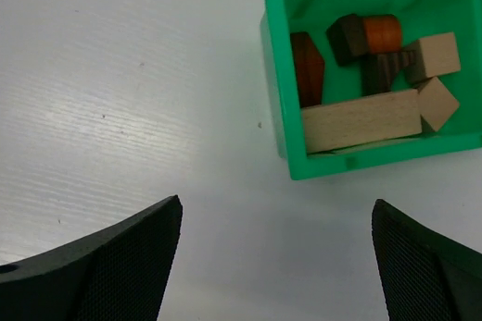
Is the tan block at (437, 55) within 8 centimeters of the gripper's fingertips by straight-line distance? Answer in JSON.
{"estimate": false}
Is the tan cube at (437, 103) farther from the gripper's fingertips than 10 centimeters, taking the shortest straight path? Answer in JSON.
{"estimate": true}
